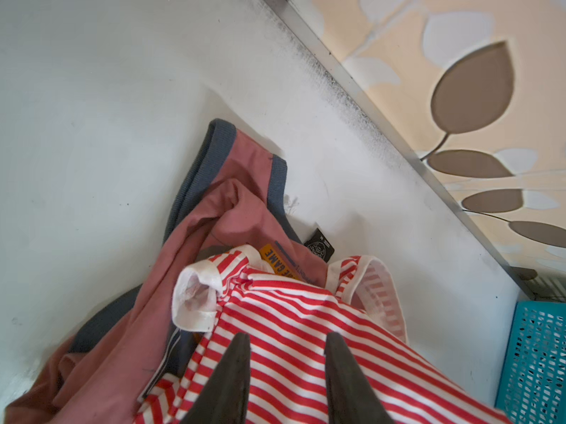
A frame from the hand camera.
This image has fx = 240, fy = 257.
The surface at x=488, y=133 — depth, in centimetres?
27.2
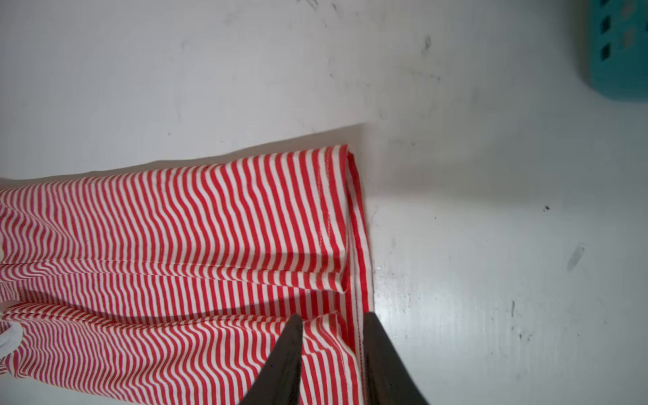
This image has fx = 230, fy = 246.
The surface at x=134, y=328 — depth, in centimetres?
21.8
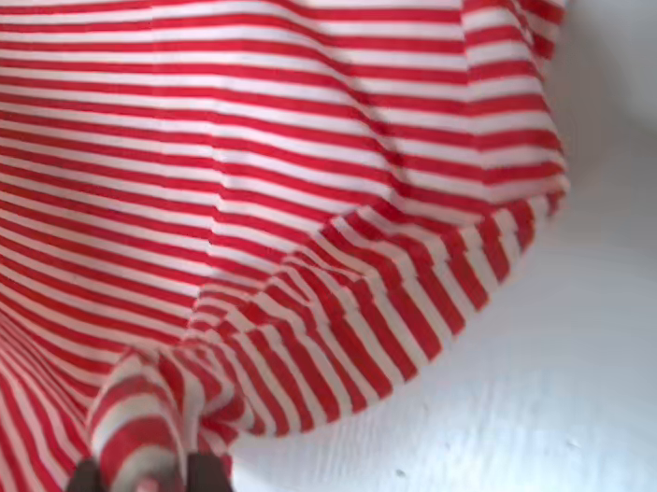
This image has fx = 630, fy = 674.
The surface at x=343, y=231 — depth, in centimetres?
22.5
